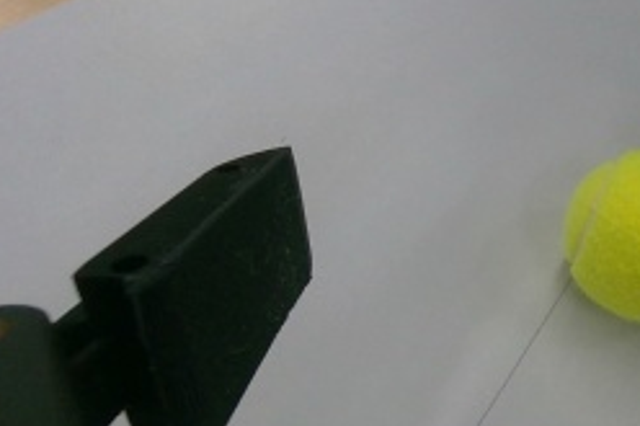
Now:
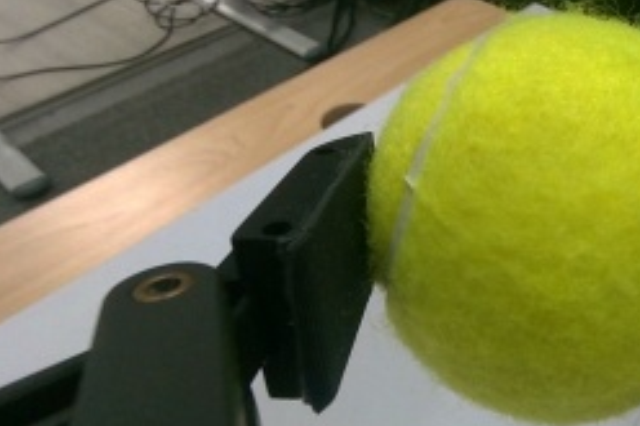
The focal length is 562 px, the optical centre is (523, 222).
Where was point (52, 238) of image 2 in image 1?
out of view
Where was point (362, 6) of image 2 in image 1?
out of view
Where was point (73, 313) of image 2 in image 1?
out of view
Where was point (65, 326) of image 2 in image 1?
out of view
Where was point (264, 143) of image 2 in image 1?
out of view
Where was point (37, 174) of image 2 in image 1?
out of view
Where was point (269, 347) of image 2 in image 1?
on the gripper
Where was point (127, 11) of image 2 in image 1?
out of view
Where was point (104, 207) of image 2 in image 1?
out of view
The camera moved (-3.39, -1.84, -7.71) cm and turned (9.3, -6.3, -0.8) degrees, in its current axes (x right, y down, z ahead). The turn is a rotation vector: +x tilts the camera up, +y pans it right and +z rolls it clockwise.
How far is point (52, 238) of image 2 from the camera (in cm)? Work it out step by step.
In image 1: out of view, so can't triangulate
Estimated depth: about 35.9 cm
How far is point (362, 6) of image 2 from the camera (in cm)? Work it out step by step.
In image 1: out of view, so can't triangulate
Estimated depth: about 198.1 cm
